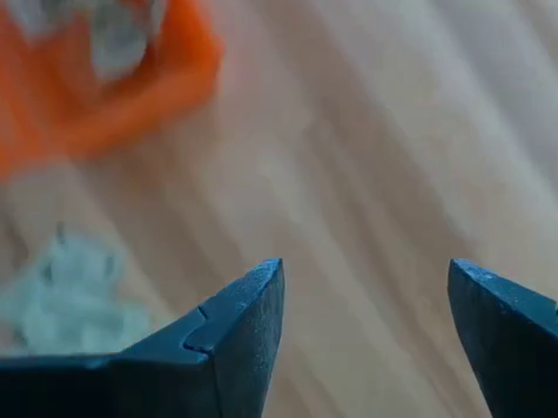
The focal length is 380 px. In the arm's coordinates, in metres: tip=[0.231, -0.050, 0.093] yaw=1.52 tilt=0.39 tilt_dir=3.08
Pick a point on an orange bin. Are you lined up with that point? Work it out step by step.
Orange bin: pixel (38, 113)
Going straight down, the gripper lands at: (351, 246)
Gap right in the image ≈ -0.164 m
Gap up in the image ≈ 0.069 m
Image right, in the arm's axes = (cos(yaw), sin(yaw)) = (cos(1.52), sin(1.52)) = (0.051, 0.999)
Image up, in the arm's axes = (-sin(yaw), cos(yaw)) = (-0.999, 0.051)
Move = gap right × image right + gap up × image up = -0.164 × (0.051, 0.999) + 0.069 × (-0.999, 0.051) = (-0.077, -0.160) m
Target = tip + move = (0.231, -0.050) + (-0.077, -0.160) = (0.154, -0.210) m
Length of the move = √((-0.077)² + (-0.160)²) = 0.178 m
Lined up (within 0.02 m)? 0.178 ≥ 0.02, so no
